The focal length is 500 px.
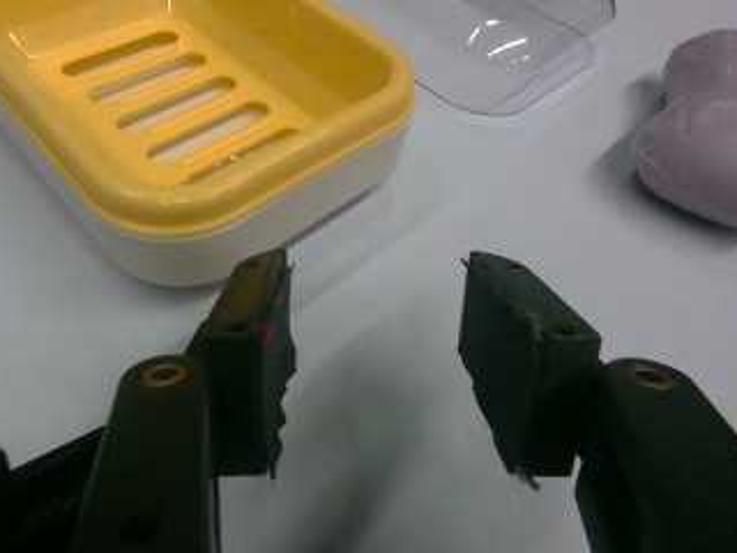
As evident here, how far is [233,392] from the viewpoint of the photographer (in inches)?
2.80

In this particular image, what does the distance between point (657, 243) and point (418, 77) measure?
0.347 ft

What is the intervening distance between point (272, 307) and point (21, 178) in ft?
0.373

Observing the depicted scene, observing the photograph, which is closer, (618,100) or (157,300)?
(157,300)

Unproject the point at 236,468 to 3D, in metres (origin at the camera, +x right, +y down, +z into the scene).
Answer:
(-0.020, 0.029, 0.073)

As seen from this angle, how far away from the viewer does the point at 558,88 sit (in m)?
0.210

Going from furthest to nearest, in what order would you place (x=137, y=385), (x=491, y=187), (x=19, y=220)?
(x=491, y=187) > (x=19, y=220) > (x=137, y=385)

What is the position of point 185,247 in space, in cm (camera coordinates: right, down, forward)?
(-4.0, -0.6, 10.8)

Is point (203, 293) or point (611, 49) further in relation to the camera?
point (611, 49)

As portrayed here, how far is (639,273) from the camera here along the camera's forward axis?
6.13 inches

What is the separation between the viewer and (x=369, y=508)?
10.6 centimetres

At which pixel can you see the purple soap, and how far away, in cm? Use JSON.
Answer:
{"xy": [731, 134], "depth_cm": 15.3}

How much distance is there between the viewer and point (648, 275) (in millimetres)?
156

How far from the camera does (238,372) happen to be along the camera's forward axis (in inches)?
2.78

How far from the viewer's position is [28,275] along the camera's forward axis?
125 millimetres

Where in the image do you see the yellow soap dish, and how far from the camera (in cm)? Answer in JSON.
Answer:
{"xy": [178, 127], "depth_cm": 15.0}

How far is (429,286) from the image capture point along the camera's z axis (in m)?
0.142

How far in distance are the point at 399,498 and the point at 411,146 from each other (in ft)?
0.378

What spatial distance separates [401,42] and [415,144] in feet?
0.216
